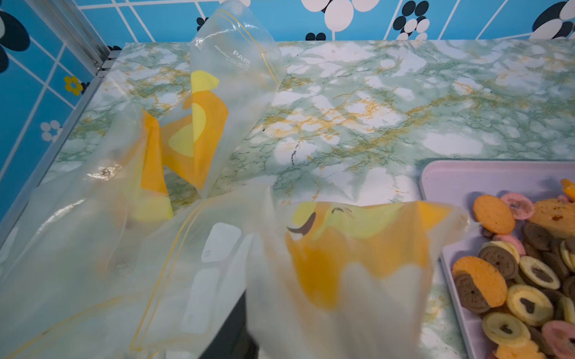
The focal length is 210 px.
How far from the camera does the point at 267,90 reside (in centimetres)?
31.0

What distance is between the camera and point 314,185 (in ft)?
0.92

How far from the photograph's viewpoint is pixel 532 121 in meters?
0.31

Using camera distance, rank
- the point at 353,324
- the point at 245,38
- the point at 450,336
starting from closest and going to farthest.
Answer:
the point at 353,324 → the point at 450,336 → the point at 245,38

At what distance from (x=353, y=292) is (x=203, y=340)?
0.19m

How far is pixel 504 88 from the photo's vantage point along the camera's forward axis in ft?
1.11

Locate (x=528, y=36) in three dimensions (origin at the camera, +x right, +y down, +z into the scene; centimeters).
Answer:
(53.2, -29.5, 42.1)

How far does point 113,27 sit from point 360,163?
51.0cm

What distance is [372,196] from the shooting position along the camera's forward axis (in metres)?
0.27

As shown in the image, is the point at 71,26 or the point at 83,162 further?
the point at 71,26

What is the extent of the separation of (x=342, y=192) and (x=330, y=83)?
0.20 metres

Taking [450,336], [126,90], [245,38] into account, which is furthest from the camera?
[126,90]

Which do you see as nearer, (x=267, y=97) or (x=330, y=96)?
(x=267, y=97)

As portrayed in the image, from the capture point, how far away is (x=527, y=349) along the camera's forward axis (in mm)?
178

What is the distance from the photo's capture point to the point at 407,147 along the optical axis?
295 mm

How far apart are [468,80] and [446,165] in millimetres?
203

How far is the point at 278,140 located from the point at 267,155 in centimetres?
2.9

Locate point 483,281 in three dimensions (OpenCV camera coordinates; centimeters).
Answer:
(19.4, 9.4, 20.6)

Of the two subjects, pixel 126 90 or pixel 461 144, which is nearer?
pixel 461 144

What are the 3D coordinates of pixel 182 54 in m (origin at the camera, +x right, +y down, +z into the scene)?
(-0.199, -0.225, 0.402)

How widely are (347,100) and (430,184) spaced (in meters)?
0.17

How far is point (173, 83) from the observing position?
1.208 ft

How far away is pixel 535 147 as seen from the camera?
0.940ft
